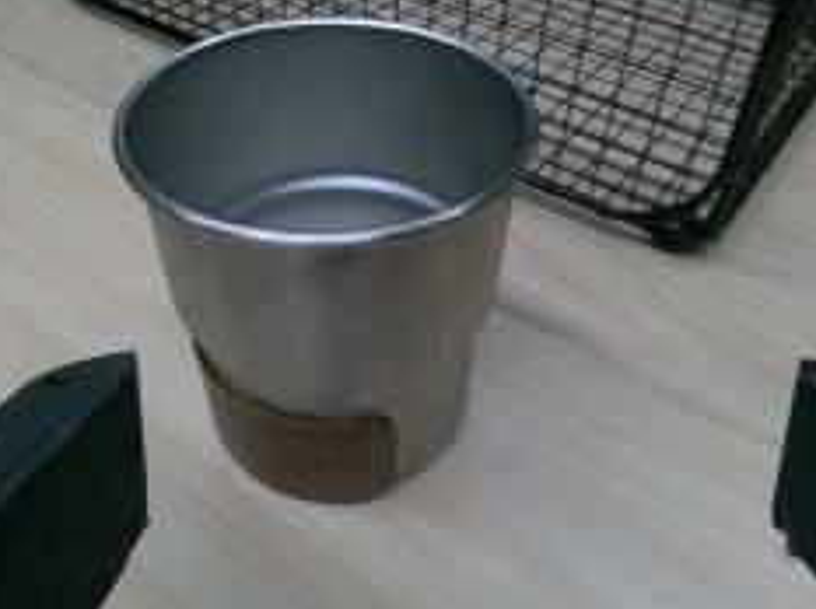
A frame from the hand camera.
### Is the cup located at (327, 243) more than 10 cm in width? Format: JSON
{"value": false}

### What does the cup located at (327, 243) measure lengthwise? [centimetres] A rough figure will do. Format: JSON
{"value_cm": 11}

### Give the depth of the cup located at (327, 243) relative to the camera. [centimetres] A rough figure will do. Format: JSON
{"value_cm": 12}

